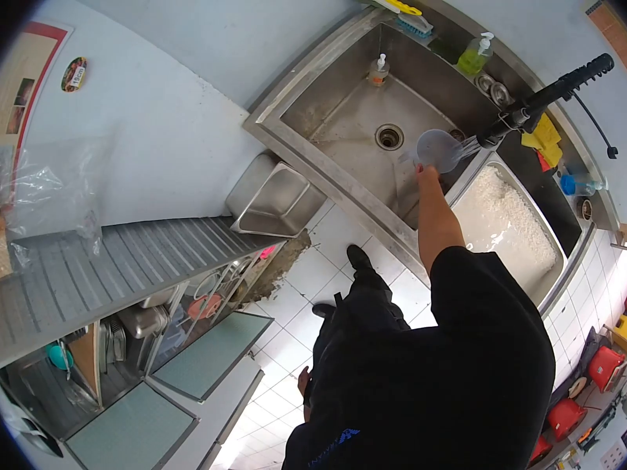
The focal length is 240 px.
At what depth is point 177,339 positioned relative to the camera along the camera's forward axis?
0.920 meters

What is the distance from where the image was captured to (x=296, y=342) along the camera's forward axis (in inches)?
61.90

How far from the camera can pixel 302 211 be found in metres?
1.365

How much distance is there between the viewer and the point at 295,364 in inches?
62.91

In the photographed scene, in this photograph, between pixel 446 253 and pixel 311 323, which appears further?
pixel 311 323

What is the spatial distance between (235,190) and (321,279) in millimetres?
879

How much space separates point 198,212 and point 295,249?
0.803m

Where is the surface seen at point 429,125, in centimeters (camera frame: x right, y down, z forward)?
(46.8, -45.5, 82.9)

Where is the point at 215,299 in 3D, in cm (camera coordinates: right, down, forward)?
(-53.8, 34.5, 119.6)

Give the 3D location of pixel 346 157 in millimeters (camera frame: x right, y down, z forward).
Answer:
(129, -307, 917)

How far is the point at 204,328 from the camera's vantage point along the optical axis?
48.35 inches

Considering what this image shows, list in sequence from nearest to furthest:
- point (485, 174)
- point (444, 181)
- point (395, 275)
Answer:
1. point (485, 174)
2. point (444, 181)
3. point (395, 275)

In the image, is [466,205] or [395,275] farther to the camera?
[395,275]

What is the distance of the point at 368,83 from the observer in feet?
2.759

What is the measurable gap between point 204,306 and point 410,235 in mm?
865

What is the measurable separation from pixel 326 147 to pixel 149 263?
76.2 centimetres

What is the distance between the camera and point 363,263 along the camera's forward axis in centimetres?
146.9

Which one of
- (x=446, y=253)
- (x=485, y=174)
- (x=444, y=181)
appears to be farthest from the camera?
(x=444, y=181)

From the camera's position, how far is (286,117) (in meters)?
0.662

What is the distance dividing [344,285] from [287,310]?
43.5 cm

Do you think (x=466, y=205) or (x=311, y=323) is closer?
(x=466, y=205)

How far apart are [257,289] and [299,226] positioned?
0.584 m

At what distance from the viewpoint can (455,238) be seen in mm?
389
